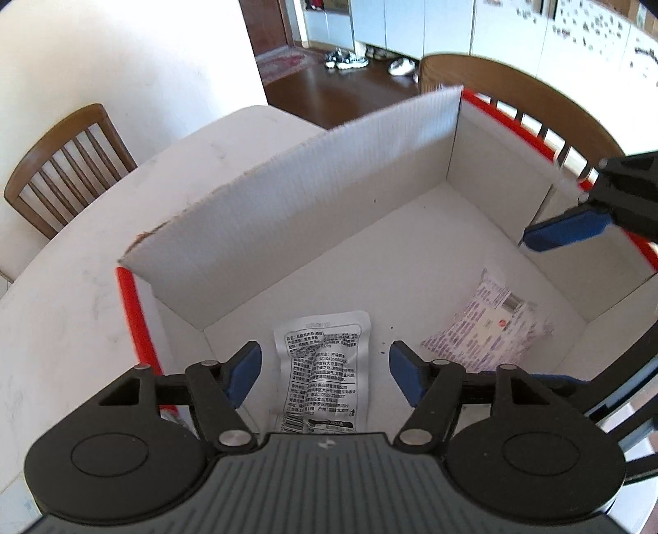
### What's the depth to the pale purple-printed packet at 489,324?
About 6.8 inches.

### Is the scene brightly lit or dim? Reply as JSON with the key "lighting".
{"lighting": "bright"}

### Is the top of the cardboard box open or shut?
It's open

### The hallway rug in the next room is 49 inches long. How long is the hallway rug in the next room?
49 inches

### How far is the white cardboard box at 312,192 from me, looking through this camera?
About 8.0 inches.

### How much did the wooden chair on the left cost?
I can't tell the chair's price from the photo.

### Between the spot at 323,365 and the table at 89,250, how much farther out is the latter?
4.4 inches farther.

